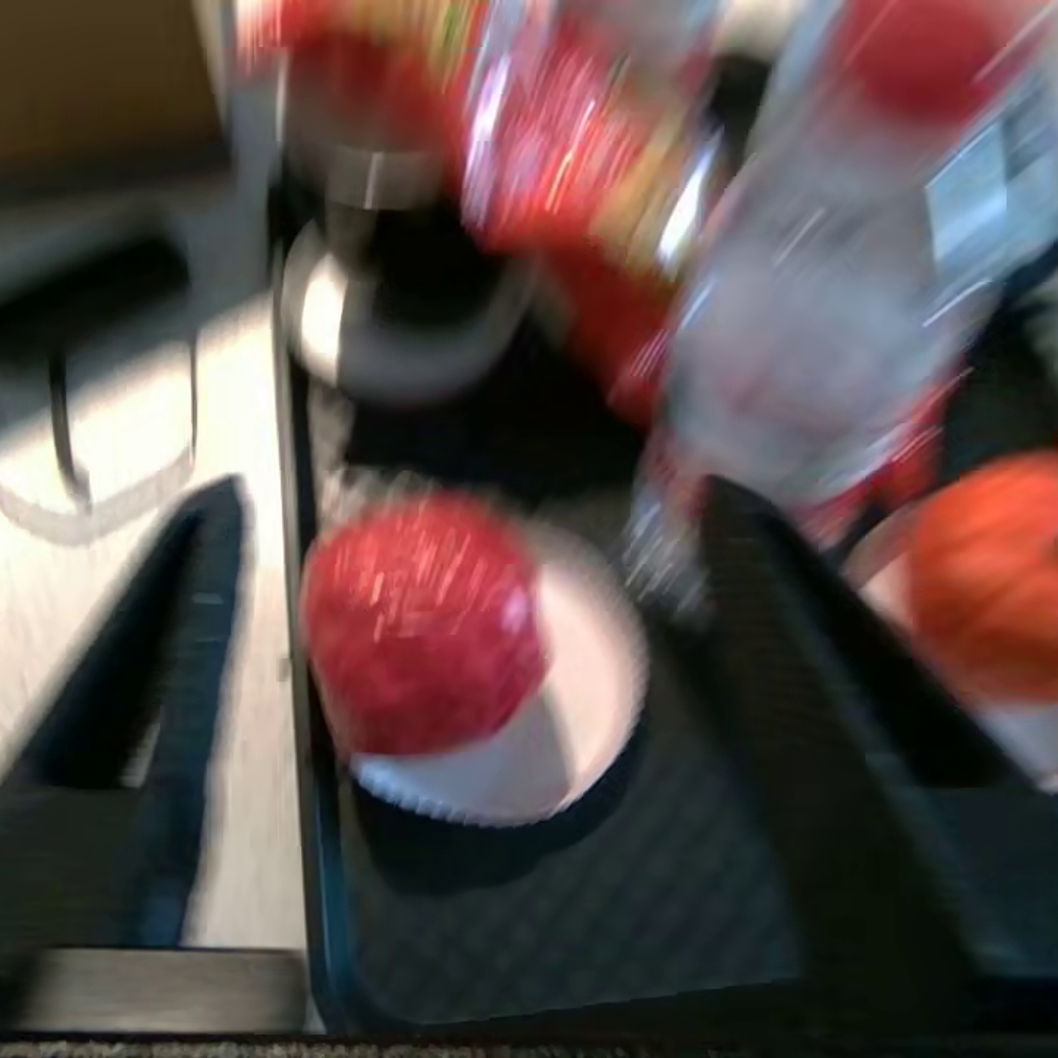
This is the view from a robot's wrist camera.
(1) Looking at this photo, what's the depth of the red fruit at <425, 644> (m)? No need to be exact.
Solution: 0.26
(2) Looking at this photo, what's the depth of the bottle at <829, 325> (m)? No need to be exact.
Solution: 0.21
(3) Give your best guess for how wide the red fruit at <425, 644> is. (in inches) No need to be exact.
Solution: 3
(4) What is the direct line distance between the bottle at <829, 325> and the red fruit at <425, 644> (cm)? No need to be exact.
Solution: 13
